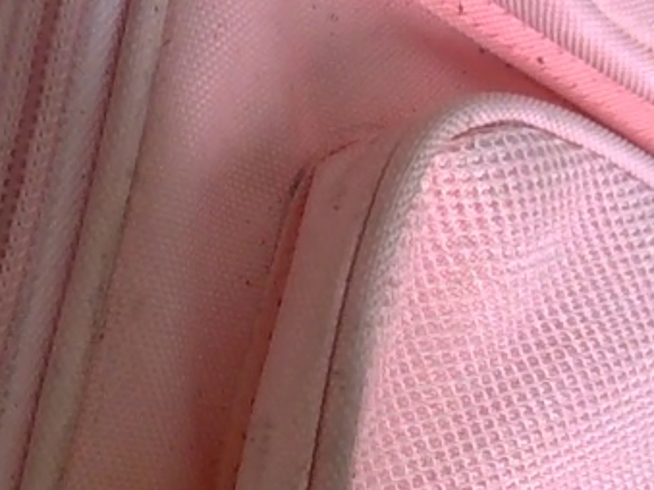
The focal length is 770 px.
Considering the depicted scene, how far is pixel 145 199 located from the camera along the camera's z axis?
0.089 meters

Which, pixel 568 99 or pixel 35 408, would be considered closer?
pixel 35 408

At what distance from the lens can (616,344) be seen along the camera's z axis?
110 mm

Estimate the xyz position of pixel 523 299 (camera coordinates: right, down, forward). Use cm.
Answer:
(2.5, 0.7, 10.2)

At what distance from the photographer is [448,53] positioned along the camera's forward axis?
122mm

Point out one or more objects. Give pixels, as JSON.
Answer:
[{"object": "mesh pocket", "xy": [568, 400]}]

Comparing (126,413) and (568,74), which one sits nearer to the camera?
(126,413)

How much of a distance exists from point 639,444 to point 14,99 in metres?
0.098

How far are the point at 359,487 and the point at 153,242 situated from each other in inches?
1.48

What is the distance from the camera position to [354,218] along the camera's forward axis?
90mm

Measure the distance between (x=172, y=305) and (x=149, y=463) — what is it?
1.9 centimetres

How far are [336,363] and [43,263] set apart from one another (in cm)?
3.5

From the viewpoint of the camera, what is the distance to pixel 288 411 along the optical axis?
3.26 inches

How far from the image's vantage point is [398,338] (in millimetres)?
91

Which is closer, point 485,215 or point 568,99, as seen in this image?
point 485,215

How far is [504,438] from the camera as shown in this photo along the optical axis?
0.325ft

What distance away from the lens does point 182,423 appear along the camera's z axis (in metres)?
0.091

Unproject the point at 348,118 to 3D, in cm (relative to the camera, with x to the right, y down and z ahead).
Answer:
(0.3, -1.8, 11.1)
